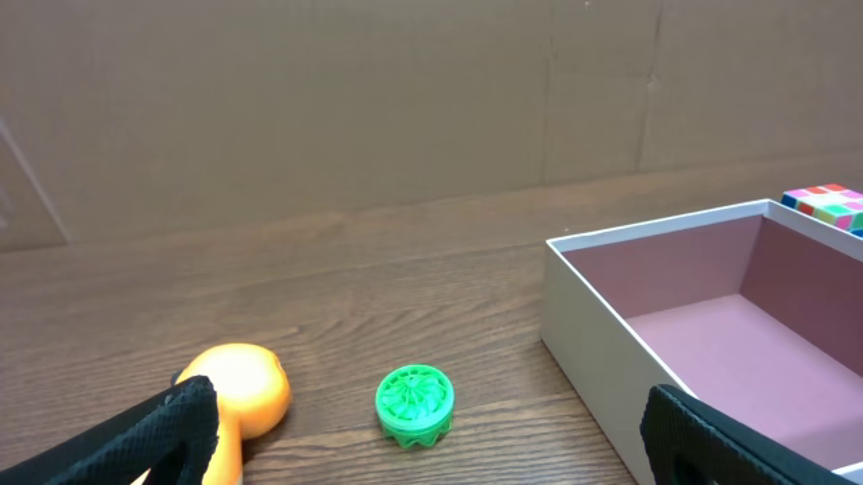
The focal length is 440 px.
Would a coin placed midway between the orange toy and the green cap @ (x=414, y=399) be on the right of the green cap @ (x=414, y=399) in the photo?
no
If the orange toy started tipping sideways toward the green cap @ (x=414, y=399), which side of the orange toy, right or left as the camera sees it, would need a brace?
right
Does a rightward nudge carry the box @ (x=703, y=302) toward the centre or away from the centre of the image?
away from the centre
